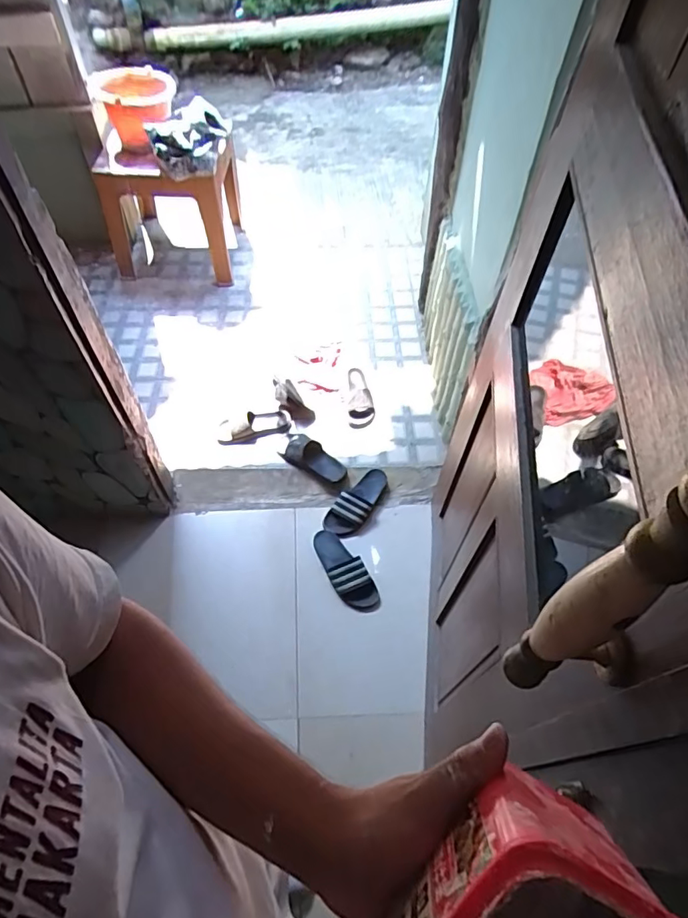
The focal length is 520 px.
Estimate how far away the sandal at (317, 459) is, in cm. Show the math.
Endpoints: (287, 443), (346, 477)
Actual size: about 22.9 cm
Size in pixels = sqrt((346 - 287)^2 + (477 - 443)^2) = 68 px
Depth = focal length * actual size / size in pixels = 520 * 22.9 / 68 = 175.1 cm
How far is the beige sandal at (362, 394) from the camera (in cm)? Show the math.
Endpoints: (354, 367), (363, 428)
Actual size: about 22.3 cm
Size in pixels = sqrt((363 - 354)^2 + (428 - 367)^2) = 62 px
Depth = focal length * actual size / size in pixels = 520 * 22.3 / 62 = 187.0 cm
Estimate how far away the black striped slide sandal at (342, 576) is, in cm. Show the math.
Endpoints: (322, 529), (369, 611)
Actual size: about 27.8 cm
Size in pixels = sqrt((369 - 322)^2 + (611 - 529)^2) = 95 px
Depth = focal length * actual size / size in pixels = 520 * 27.8 / 95 = 152.2 cm
